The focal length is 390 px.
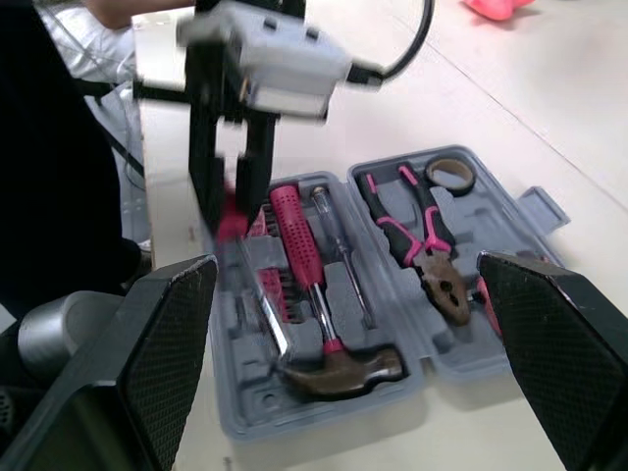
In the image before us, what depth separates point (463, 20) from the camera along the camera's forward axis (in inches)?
22.71

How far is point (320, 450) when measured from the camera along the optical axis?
210 millimetres

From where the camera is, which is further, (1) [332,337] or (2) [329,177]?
(2) [329,177]

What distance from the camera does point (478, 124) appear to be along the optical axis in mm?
412

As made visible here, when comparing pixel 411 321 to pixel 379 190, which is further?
pixel 379 190

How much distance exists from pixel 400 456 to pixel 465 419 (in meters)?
0.044

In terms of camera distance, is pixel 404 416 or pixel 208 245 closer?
pixel 404 416

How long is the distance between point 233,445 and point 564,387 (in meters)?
0.194

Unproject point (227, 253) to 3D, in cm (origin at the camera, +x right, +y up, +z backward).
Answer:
(-6.5, -1.2, -29.2)

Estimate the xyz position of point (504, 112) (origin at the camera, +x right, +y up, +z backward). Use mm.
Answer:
(217, 141, -428)

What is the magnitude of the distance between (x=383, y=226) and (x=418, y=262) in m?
0.042

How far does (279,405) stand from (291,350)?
0.032 m

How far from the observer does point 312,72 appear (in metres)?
0.147

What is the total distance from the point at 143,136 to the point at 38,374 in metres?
0.259

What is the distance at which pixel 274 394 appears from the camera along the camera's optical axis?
0.223m

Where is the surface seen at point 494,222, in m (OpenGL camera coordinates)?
(0.144, 0.012, -0.303)

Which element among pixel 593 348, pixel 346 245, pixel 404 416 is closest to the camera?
pixel 593 348

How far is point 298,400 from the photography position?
220 millimetres

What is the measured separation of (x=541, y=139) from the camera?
1.286 ft

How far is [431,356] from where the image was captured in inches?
9.08

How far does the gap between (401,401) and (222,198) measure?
6.35 inches

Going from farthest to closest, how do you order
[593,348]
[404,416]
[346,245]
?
[346,245] → [404,416] → [593,348]

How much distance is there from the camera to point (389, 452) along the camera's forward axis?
0.680 ft
